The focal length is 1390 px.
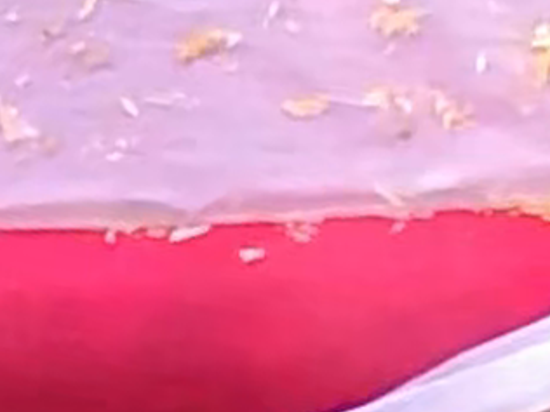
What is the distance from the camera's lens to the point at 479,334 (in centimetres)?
57.4

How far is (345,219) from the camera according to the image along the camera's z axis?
0.618 meters

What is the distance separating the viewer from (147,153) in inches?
25.48

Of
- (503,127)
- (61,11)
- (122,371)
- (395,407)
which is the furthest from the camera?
(61,11)

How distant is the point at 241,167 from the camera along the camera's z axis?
63.7cm

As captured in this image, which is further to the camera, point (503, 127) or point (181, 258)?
point (503, 127)

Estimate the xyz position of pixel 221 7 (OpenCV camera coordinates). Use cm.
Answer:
(-2.8, -10.7, 74.9)

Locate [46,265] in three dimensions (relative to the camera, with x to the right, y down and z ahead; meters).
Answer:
(-0.099, 0.026, 0.599)

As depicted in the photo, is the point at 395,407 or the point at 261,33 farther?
the point at 261,33

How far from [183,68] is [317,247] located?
0.479 ft

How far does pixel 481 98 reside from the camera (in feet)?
2.223

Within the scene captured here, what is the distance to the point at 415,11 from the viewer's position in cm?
74.0

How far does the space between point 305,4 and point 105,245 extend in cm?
21.3

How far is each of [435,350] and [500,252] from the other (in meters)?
0.058

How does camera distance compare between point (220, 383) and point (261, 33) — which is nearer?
point (220, 383)

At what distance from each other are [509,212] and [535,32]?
5.42 inches

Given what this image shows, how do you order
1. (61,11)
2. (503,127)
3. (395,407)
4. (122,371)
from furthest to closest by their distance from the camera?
(61,11), (503,127), (122,371), (395,407)

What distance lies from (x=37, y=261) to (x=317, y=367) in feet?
0.420

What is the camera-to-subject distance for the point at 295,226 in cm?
61.4

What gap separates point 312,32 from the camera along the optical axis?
73.2 cm

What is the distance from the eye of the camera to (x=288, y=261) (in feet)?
1.975

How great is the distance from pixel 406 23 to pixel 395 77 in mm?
50

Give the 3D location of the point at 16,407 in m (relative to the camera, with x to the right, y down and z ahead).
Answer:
(-0.111, 0.087, 0.598)
